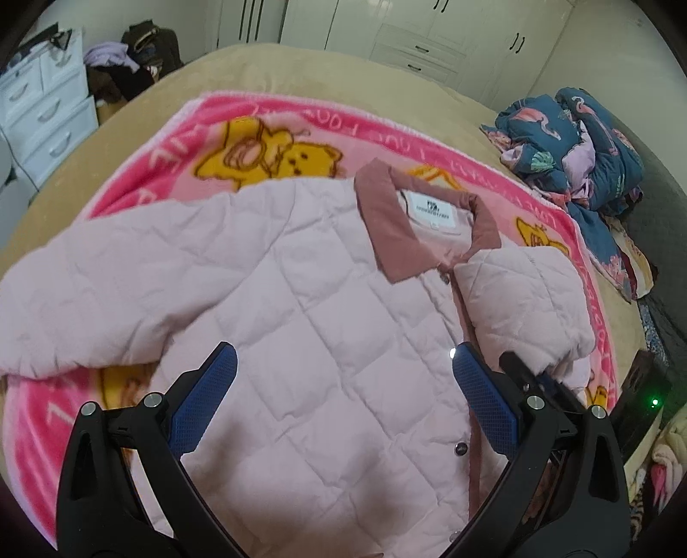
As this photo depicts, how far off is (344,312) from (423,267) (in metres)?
0.113

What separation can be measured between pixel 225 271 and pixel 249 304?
3.9 centimetres

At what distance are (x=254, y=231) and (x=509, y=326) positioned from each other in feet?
0.905

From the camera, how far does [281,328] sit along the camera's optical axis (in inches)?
8.58

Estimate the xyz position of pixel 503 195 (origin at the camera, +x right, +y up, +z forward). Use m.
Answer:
(0.372, 0.182, 0.518)

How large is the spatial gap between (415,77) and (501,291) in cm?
137.4

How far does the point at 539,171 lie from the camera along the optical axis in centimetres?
61.9

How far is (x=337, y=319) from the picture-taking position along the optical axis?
0.240m

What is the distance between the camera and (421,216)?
352 mm

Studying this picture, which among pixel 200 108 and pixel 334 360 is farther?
pixel 200 108

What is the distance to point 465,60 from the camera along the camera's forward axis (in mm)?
1626

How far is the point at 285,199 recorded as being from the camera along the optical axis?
28.8 cm

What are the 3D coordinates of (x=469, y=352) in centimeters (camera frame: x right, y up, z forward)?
(5.3, -3.3, 9.8)

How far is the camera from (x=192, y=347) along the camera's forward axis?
7.03 inches

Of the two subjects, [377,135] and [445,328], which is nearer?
[445,328]

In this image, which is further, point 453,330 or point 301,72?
point 301,72

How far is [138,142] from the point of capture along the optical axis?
34.4 cm

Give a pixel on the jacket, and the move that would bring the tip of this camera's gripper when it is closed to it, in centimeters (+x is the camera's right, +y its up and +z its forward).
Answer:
(300, 326), offset (-3.7, -1.2, 9.4)
